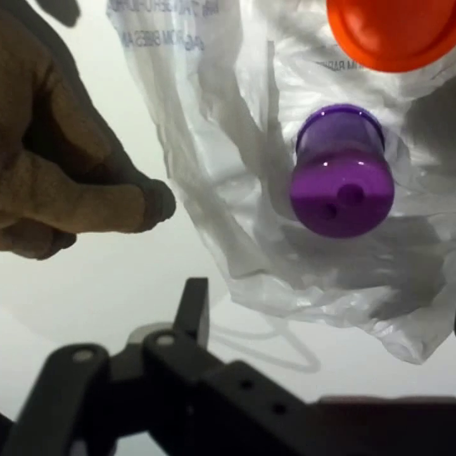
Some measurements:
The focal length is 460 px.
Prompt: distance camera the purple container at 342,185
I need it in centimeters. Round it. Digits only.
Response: 20

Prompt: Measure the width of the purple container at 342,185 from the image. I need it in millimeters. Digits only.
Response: 40

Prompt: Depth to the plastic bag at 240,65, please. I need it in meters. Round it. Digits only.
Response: 0.22

